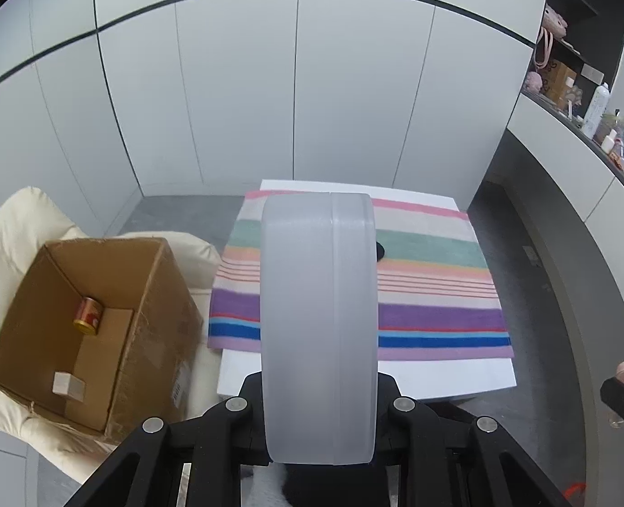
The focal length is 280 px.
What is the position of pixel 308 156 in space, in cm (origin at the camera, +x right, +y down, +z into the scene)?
(-1.7, -42.2, 117.2)

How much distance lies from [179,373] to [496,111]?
1316 millimetres

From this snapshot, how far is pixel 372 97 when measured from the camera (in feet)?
3.05

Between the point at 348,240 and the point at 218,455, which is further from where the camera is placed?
the point at 348,240

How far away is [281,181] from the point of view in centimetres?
71.1

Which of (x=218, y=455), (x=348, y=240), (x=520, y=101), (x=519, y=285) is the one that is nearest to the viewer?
(x=218, y=455)

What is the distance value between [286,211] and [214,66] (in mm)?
1124

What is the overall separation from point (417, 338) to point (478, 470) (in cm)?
43.6

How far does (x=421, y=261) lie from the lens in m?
0.56

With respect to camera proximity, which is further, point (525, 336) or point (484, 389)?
point (525, 336)

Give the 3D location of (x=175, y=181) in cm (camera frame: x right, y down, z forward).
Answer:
(-70.7, -38.9, 131.1)

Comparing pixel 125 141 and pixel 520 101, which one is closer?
pixel 520 101

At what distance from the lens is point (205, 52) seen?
81.1 cm

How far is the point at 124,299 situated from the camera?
0.45 m

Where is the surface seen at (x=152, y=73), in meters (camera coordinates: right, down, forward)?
(-0.664, -0.775, 0.854)

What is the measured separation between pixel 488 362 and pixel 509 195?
1665 millimetres

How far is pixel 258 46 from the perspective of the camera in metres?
0.80

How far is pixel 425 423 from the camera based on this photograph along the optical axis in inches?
2.44

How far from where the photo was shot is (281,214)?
0.252ft

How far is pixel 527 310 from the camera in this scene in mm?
999

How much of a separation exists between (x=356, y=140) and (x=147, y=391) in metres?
1.10

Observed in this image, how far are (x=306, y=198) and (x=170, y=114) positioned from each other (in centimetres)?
128.0

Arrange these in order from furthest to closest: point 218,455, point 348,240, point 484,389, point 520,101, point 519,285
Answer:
point 519,285 > point 520,101 > point 484,389 > point 348,240 > point 218,455
